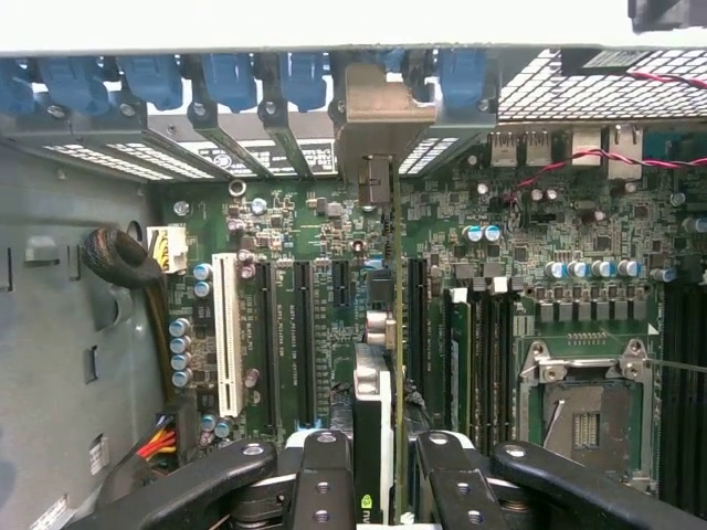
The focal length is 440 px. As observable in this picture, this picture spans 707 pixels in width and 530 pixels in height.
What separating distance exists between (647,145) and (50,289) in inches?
11.19

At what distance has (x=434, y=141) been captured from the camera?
0.146 m

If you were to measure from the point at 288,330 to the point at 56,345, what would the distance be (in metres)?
0.109

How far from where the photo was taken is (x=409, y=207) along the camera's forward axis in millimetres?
235

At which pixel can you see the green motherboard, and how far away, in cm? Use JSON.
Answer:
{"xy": [297, 231], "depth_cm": 23.5}

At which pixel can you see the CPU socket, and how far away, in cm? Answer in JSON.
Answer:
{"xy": [579, 413], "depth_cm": 24.3}

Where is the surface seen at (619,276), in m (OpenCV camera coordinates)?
(0.148, 0.004, 0.239)

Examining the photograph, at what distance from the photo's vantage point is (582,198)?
0.774 feet

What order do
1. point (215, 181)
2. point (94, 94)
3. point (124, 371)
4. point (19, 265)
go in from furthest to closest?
point (215, 181)
point (124, 371)
point (19, 265)
point (94, 94)

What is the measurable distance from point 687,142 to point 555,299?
10.7 centimetres

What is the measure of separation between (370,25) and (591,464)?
262 millimetres

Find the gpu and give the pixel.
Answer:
(393, 276)

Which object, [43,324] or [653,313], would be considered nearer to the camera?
[43,324]

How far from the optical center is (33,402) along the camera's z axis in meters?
0.145

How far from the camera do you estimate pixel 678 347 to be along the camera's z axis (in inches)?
9.50

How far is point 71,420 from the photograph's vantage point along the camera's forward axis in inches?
6.49

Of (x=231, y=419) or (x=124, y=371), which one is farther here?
(x=231, y=419)

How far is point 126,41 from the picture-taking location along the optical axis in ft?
0.272

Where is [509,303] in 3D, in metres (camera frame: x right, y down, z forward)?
(0.084, 0.018, 0.231)

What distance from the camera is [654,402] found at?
245 millimetres
